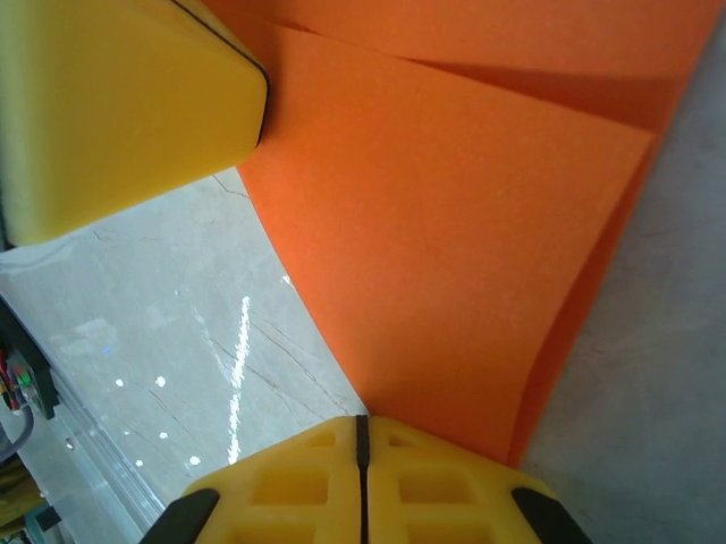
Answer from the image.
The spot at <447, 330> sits 0.069 m from the camera.
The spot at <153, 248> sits 0.132 m from the camera.
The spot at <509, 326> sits 0.062 m from the camera.
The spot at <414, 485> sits 0.070 m from the camera.
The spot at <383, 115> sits 0.063 m from the camera.
